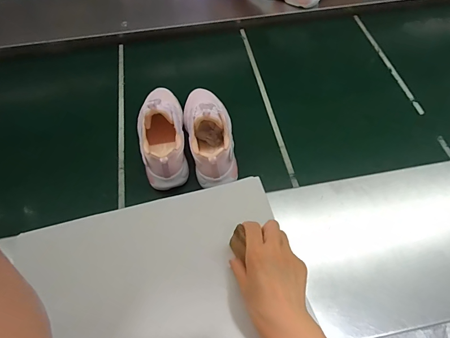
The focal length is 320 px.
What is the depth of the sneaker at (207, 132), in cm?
59.7
